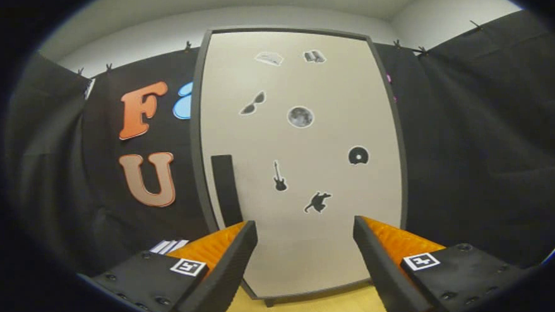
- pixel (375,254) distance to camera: 0.089m
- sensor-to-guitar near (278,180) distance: 0.316m
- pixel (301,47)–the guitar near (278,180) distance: 0.278m
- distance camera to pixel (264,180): 0.313m
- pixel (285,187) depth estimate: 0.318m
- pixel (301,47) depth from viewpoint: 0.334m
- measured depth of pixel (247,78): 0.316m
